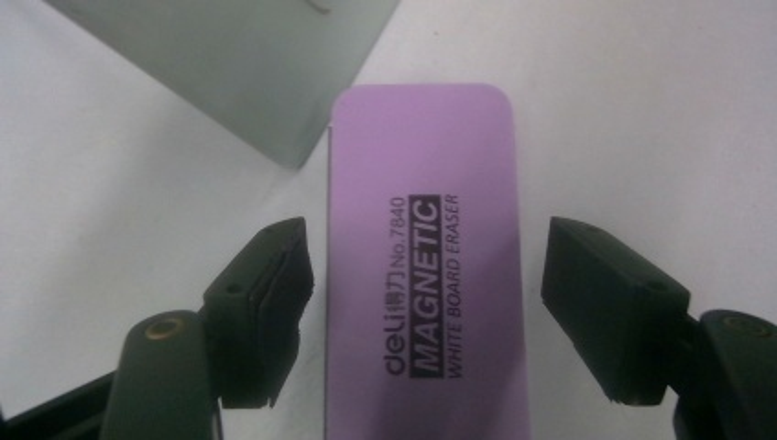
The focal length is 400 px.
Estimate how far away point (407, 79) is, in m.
0.141
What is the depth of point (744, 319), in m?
0.064
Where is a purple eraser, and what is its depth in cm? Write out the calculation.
Pixel: (427, 352)
Edges: (328, 262), (517, 262)
Size in pixels = 517 − 328 = 189 px
Real size ≈ 5.0 cm
Distance = focal length × real size ÷ size in pixels = 400 × 5.0 ÷ 189 = 10.6 cm
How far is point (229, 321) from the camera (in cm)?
6.6
